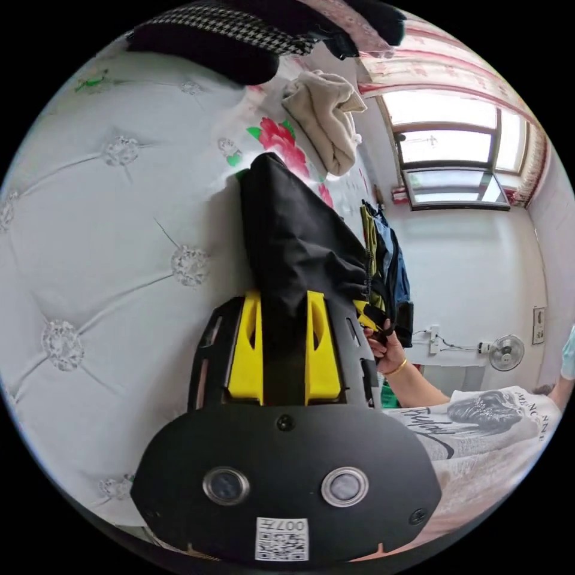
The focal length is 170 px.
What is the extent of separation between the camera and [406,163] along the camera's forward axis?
1.648m

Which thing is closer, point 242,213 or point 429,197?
point 242,213

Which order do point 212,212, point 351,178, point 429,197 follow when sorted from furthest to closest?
1. point 429,197
2. point 351,178
3. point 212,212

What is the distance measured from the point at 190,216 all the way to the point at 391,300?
3.766 ft

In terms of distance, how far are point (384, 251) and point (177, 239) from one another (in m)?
1.109

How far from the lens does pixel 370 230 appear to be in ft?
3.011

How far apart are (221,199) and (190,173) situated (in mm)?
50

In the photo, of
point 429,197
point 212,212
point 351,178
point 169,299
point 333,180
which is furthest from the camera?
point 429,197

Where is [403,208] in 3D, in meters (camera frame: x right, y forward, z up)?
(1.794, 2.135, 1.331)

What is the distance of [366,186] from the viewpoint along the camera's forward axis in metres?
1.343

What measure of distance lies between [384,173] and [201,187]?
2724mm

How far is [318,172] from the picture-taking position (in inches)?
16.47

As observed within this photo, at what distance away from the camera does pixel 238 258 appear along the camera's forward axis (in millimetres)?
196

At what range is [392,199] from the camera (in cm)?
217.7

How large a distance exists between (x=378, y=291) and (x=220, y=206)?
0.958 m

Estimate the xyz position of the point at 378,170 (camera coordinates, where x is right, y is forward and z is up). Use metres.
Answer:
(1.246, 1.819, 1.723)

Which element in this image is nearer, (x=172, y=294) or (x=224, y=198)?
(x=172, y=294)

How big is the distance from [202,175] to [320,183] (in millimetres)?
373

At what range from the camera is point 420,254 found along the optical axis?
2.054 meters

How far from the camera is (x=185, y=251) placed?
14.2 centimetres

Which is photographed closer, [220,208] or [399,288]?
[220,208]

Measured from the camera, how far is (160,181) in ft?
0.371

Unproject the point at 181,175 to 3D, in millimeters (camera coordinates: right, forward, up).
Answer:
(-115, 130, 123)
